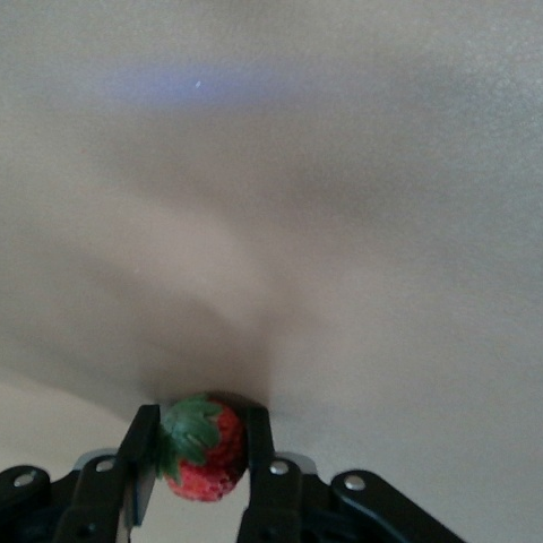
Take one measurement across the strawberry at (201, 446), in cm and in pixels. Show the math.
Physical size ≈ 3.3 cm
Endpoints: (201, 395), (201, 500)
Size in pixels = 500 - 395 = 105 px
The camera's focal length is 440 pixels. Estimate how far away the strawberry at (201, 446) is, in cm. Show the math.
Distance = focal length × physical size / size in pixels = 440 × 3.3 / 105 = 13.8 cm
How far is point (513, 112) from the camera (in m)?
0.101
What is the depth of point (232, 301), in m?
0.135
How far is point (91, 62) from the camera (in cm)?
10.6
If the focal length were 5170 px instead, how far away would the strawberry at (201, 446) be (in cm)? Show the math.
Distance = focal length × physical size / size in pixels = 5170 × 3.3 / 105 = 162.5 cm
